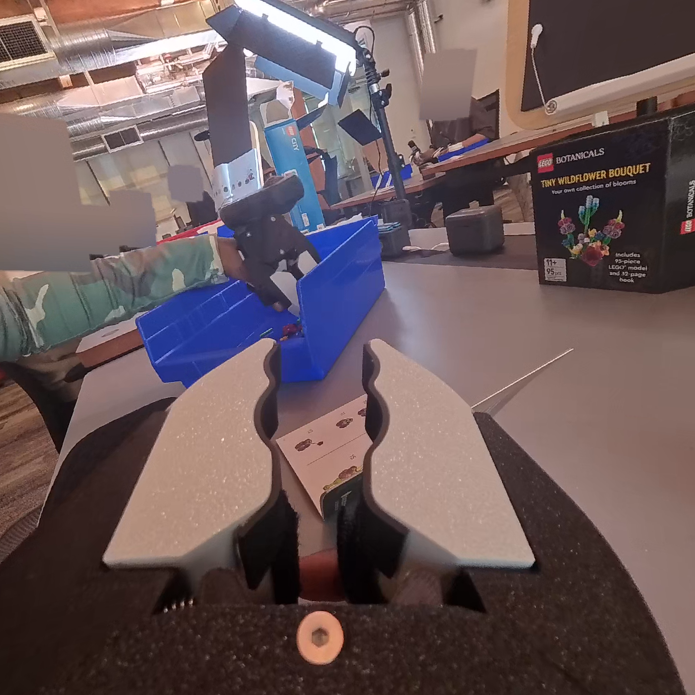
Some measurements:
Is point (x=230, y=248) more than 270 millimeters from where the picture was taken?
Yes
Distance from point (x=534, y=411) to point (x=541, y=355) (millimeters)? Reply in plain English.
Estimated: 72 millimeters.
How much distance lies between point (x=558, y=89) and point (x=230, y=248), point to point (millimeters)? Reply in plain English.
I'd say 401 millimeters.
